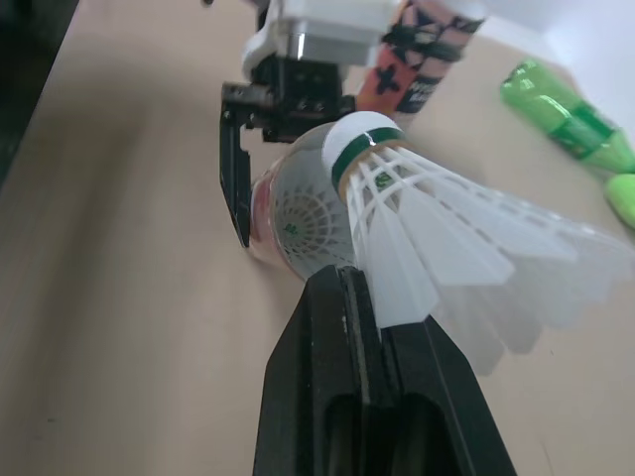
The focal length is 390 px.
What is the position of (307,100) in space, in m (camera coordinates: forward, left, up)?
(0.211, 0.006, 0.077)

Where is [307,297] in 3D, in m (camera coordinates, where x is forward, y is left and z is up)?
(0.071, 0.002, -0.010)

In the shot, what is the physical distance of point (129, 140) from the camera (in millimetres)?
291

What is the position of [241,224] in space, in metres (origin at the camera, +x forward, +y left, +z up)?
(0.222, 0.043, 0.009)

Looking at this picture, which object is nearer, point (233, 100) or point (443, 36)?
point (233, 100)

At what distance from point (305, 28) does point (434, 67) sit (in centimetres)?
20.3

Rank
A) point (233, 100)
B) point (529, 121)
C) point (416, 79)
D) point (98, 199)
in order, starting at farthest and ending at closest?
1. point (529, 121)
2. point (416, 79)
3. point (98, 199)
4. point (233, 100)

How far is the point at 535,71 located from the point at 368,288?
59.7cm

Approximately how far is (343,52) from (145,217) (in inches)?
6.67

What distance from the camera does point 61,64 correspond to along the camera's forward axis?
0.307 metres

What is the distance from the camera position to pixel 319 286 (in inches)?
2.82

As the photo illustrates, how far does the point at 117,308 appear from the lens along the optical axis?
8.88 inches

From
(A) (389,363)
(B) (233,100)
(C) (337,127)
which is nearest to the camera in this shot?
(A) (389,363)

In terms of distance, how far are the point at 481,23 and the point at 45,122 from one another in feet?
1.105

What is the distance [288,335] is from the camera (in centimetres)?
6.8

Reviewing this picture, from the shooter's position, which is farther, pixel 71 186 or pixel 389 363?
pixel 71 186

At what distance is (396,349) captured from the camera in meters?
0.061

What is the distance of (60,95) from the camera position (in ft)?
0.953

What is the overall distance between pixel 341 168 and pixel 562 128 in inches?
21.91

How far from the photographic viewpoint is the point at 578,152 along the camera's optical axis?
21.13 inches

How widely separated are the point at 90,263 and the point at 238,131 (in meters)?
0.121

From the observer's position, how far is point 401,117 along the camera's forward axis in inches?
14.67

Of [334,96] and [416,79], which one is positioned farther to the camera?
[416,79]
